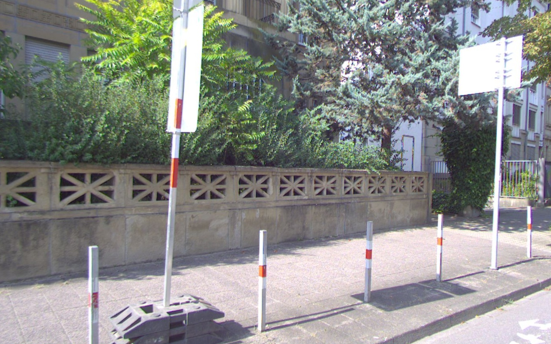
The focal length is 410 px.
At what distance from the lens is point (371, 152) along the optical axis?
34.1ft

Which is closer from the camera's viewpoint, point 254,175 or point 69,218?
point 69,218

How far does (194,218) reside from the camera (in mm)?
6456

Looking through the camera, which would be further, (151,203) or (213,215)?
(213,215)

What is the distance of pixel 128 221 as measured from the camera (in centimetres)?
578

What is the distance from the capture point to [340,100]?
9.40 meters

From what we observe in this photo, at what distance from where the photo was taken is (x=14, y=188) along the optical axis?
4957mm

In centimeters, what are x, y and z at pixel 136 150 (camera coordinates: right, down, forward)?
(-194, -29, 589)

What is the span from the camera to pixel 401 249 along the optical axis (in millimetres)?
7422

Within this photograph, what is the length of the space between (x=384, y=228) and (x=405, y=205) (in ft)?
3.60

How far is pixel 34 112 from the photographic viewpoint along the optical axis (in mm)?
5234

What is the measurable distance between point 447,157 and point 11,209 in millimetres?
12459

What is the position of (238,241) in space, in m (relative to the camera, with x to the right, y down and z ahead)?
(-0.63, 1.14, 7.05)

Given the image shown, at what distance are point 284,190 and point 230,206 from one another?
126 centimetres

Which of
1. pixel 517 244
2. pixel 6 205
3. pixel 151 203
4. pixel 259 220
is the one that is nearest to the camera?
pixel 6 205

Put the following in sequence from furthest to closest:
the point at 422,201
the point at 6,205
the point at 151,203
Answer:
1. the point at 422,201
2. the point at 151,203
3. the point at 6,205

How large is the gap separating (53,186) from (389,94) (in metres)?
6.43

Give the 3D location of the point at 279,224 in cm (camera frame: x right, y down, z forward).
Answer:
(7, 94, 763)

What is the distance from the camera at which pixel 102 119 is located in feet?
18.7

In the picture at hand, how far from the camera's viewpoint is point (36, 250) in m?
5.05

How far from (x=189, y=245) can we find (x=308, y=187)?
2.77 m

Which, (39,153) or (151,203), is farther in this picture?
(151,203)

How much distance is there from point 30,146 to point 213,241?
113 inches
